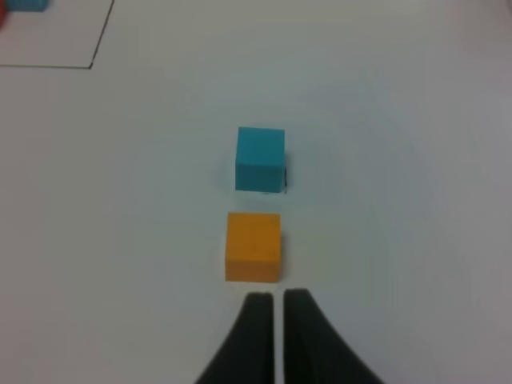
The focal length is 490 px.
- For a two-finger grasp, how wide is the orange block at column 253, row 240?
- 0.040 m.
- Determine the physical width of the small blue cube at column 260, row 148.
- 0.040 m.
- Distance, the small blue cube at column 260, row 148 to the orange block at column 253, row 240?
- 0.090 m.
